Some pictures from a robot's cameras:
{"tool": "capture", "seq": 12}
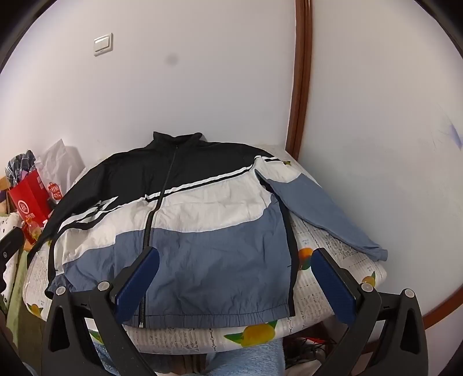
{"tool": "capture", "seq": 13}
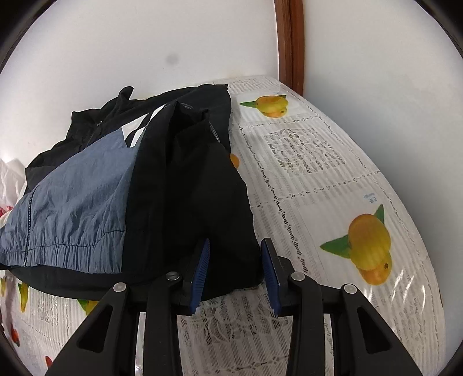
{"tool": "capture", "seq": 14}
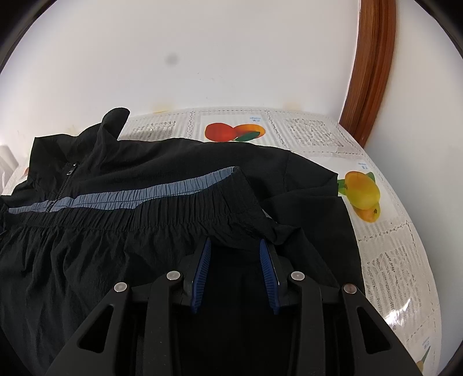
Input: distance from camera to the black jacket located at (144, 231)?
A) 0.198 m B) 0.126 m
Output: B) 0.126 m
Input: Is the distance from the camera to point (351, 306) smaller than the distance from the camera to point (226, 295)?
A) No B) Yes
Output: B) Yes
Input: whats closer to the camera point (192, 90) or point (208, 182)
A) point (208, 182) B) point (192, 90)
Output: A) point (208, 182)
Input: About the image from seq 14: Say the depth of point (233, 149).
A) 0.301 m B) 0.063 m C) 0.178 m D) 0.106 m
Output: C) 0.178 m
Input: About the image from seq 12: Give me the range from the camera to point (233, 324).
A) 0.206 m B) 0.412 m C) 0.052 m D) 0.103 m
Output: A) 0.206 m
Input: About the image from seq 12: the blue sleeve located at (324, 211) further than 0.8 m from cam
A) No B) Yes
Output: A) No
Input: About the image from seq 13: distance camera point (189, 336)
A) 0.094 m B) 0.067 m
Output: A) 0.094 m
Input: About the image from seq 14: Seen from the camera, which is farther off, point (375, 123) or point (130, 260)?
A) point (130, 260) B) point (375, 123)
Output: B) point (375, 123)
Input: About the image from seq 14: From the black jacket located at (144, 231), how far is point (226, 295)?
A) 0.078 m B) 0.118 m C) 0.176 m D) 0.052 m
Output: A) 0.078 m
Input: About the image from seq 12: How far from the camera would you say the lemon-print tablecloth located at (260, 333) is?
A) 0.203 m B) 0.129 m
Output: A) 0.203 m
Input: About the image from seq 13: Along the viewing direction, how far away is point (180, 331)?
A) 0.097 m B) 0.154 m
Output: A) 0.097 m
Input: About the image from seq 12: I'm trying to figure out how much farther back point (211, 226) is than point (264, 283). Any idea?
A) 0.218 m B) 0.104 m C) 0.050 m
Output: B) 0.104 m
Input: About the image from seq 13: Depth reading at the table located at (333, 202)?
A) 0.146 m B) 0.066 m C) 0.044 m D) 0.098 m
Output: A) 0.146 m
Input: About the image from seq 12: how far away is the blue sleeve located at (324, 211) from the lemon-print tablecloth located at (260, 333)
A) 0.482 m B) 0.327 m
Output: B) 0.327 m
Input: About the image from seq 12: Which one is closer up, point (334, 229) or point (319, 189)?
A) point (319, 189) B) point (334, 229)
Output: B) point (334, 229)
